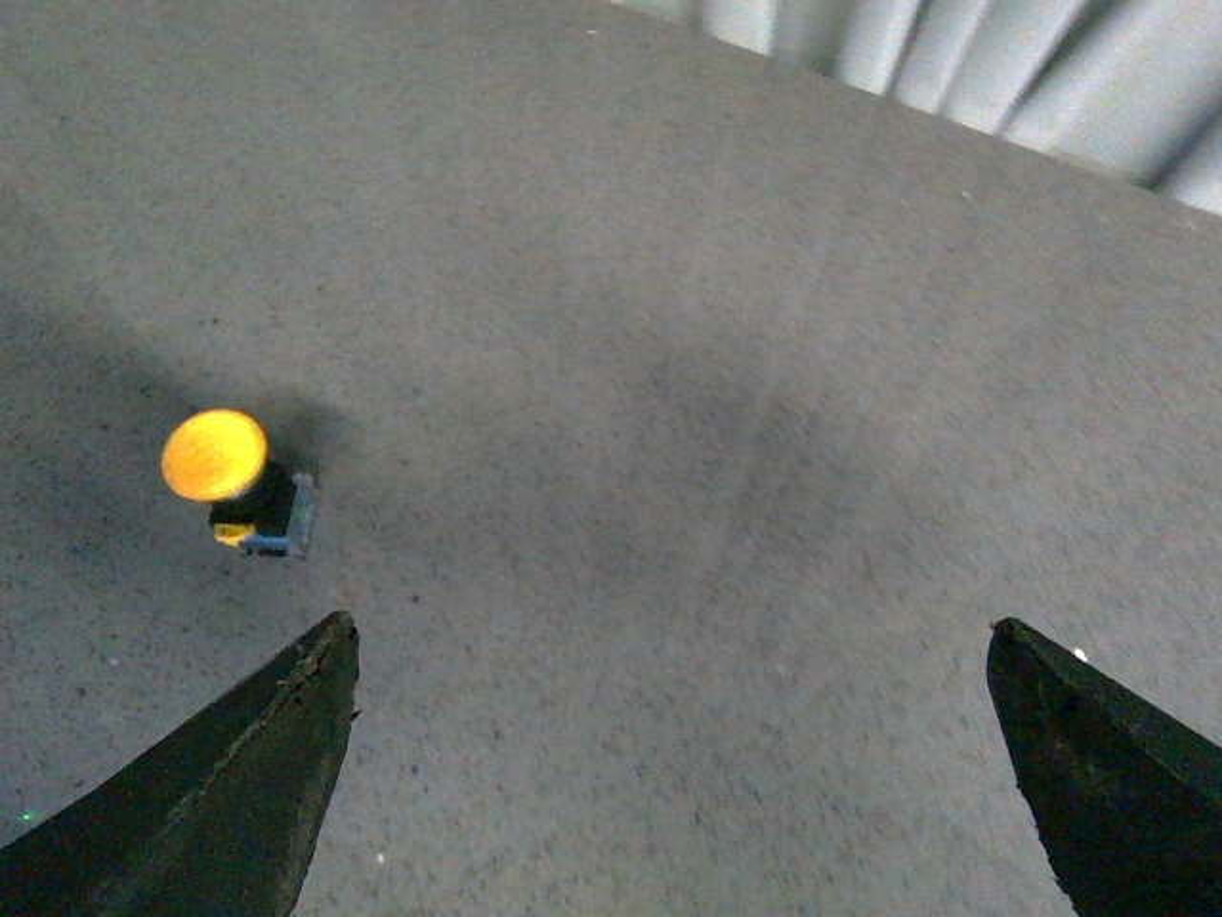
Width across the yellow button located at (214, 457), please. Give it in millimeters. Leave out the unit.
Answer: 39
How far does the yellow button located at (214, 457) lie from the point of view of this shot? Give it in millimeters. Leave out the unit.
Answer: 289
